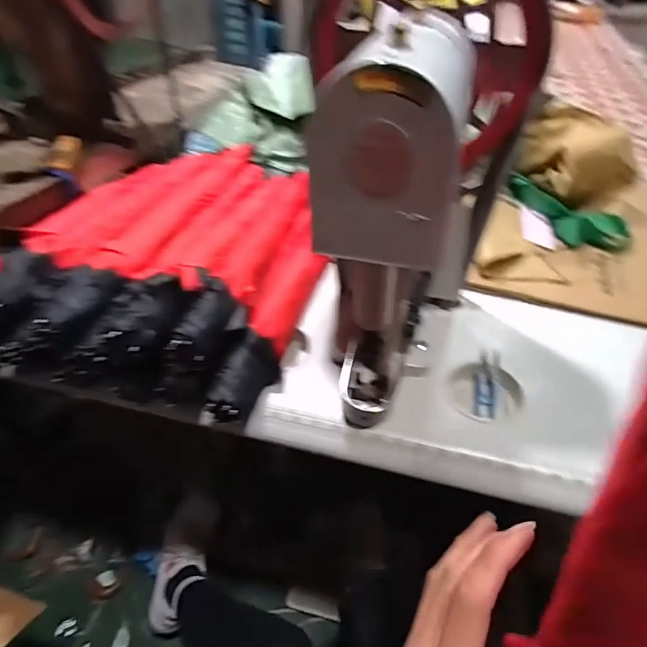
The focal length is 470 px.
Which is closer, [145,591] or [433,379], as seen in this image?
[433,379]

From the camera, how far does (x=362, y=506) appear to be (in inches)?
41.76

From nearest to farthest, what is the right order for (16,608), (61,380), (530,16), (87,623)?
1. (530,16)
2. (61,380)
3. (16,608)
4. (87,623)

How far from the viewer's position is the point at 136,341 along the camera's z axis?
51.2 cm

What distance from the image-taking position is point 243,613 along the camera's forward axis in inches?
26.07

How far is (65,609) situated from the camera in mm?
1049

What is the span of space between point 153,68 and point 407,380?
87.4 centimetres

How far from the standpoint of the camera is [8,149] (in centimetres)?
86.5

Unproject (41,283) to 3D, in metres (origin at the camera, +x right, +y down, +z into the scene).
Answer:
(-0.351, -0.047, 0.626)

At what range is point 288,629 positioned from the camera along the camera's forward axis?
633 millimetres

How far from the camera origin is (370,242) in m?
0.395

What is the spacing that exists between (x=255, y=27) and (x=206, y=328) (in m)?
1.805

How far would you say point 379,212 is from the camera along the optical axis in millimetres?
377

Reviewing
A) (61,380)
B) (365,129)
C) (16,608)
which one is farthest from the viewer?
(16,608)

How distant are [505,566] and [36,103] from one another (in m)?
1.099

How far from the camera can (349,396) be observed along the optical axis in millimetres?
539

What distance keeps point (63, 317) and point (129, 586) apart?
2.653 feet

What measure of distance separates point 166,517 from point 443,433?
0.811m

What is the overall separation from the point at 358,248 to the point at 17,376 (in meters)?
0.501

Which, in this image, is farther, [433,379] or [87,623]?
[87,623]

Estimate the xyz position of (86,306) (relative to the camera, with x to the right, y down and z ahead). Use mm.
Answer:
(-265, -17, 560)

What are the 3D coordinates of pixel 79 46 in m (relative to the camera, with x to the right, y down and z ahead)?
(-0.408, -0.468, 0.863)

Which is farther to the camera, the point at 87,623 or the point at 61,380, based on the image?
the point at 87,623
